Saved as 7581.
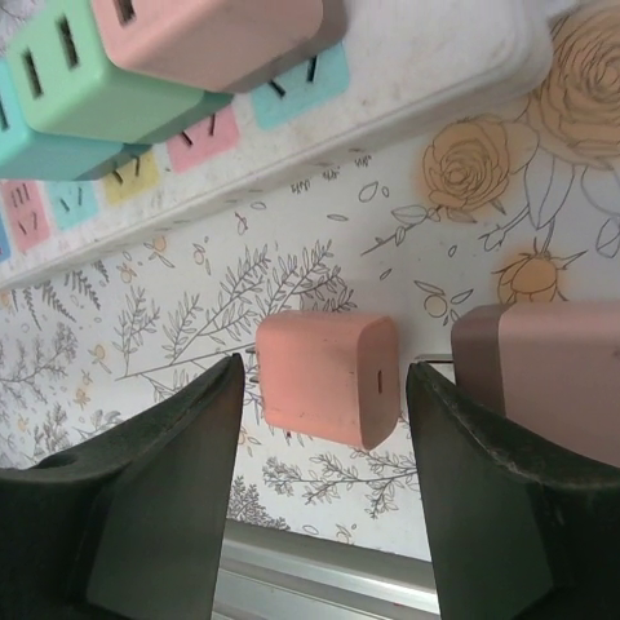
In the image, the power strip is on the right.
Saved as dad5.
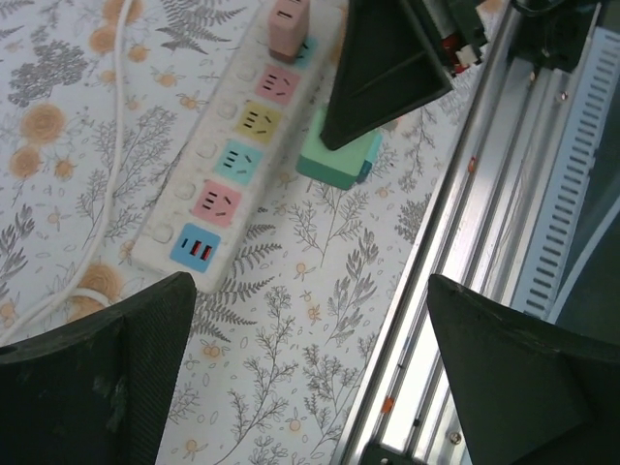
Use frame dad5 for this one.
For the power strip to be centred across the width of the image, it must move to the right.
